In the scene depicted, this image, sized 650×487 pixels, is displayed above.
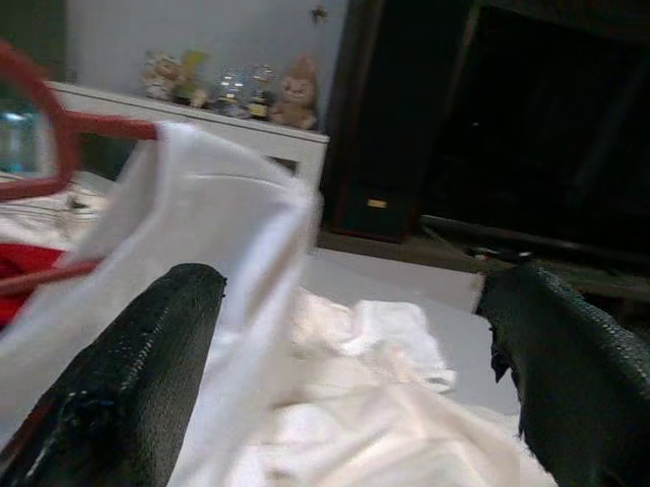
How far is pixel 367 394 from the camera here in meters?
0.324

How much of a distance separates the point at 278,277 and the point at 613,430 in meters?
0.170

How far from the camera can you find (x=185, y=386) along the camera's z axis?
7.9 centimetres

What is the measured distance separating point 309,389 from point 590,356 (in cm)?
27.9

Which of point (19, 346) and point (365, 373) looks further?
point (365, 373)

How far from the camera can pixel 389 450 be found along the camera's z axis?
0.876ft

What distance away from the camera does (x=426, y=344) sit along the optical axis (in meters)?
0.473

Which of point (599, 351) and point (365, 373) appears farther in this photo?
point (365, 373)

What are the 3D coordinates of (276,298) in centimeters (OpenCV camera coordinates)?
(-2.5, 3.1, 21.5)

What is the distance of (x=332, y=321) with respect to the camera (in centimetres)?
43.4

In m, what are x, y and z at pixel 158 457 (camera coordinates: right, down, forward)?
(-0.027, 0.035, 0.067)

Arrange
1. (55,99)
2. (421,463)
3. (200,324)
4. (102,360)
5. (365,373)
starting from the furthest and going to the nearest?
1. (365,373)
2. (421,463)
3. (55,99)
4. (200,324)
5. (102,360)

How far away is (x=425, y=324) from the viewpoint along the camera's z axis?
527 mm

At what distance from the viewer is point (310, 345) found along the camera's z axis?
388 millimetres

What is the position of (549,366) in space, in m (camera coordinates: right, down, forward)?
(0.042, 0.024, 0.077)

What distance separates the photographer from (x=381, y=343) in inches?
16.92

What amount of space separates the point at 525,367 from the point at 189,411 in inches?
2.73

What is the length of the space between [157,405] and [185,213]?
0.419 ft

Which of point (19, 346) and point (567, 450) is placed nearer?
point (567, 450)

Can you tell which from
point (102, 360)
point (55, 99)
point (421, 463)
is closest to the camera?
point (102, 360)

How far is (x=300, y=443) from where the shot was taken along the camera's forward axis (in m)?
0.259

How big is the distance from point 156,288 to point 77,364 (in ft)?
0.067

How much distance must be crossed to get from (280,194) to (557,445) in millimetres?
172
